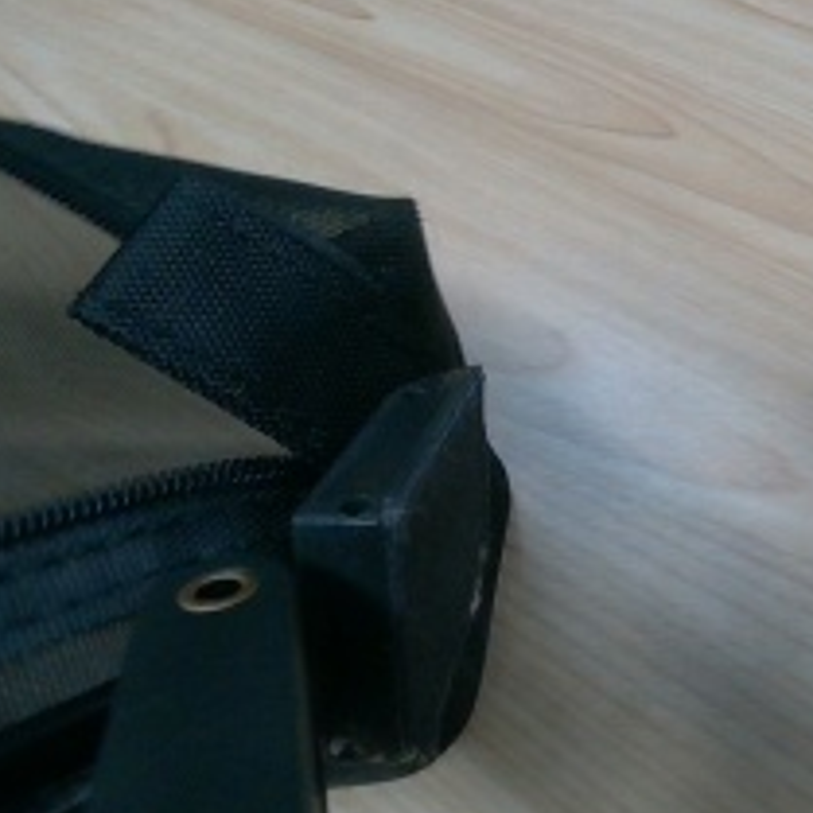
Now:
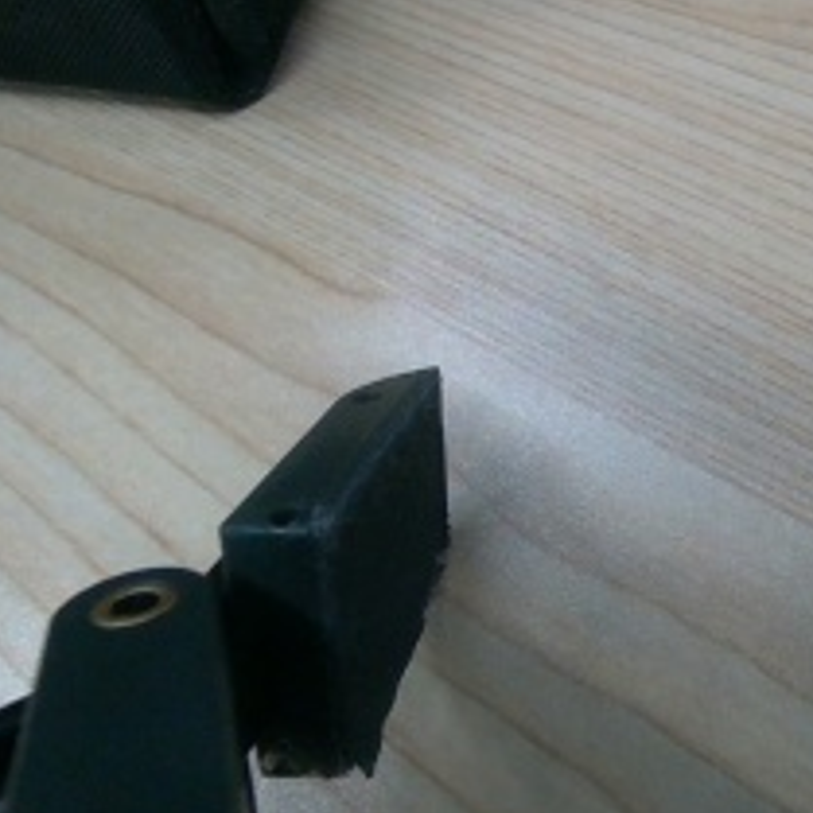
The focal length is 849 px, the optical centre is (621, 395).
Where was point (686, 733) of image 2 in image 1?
out of view
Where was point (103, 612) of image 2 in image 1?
on the gripper
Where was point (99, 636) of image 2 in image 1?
on the gripper
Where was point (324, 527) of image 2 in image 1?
on the gripper
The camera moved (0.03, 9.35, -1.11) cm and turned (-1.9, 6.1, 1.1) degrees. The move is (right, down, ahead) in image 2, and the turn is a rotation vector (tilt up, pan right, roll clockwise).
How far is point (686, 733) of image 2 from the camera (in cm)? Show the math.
Same point in image 1: out of view, so can't triangulate
Depth ≈ 9.4 cm
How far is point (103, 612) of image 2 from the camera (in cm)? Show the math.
Same point in image 1: it moves with the camera, so can't triangulate
Depth ≈ 5.9 cm
